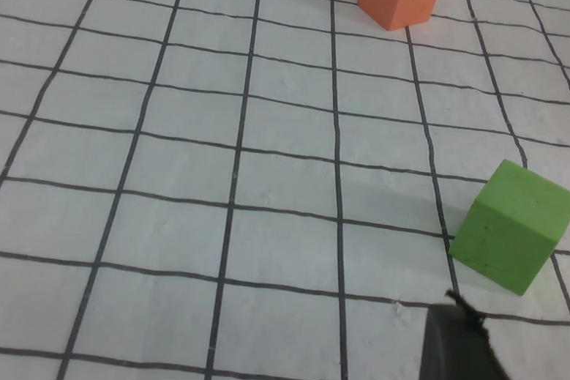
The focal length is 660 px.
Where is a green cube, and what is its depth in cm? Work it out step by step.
Pixel: (514, 225)
Edges: (485, 275), (541, 177)
Size in the image = sqrt((541 - 485)^2 + (275 - 177)^2) = 113 px
Actual size: about 4.9 cm
Distance from the camera = focal length * actual size / size in the image = 660 * 4.9 / 113 = 28.6 cm
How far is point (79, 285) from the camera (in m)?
0.256
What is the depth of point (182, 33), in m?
0.396
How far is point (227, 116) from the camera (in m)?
0.345
